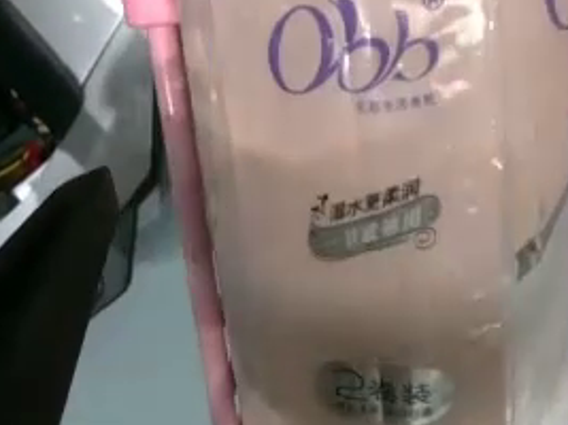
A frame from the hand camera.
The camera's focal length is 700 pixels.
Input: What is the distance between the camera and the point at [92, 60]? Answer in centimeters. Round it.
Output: approx. 63 centimeters
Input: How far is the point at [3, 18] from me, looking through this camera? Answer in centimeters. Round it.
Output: approx. 61 centimeters
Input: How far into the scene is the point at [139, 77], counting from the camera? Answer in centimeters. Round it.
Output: approx. 63 centimeters
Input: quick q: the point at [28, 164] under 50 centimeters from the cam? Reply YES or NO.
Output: NO
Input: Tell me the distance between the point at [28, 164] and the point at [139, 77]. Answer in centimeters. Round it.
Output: approx. 20 centimeters
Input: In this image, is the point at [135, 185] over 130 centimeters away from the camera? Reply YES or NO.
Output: NO
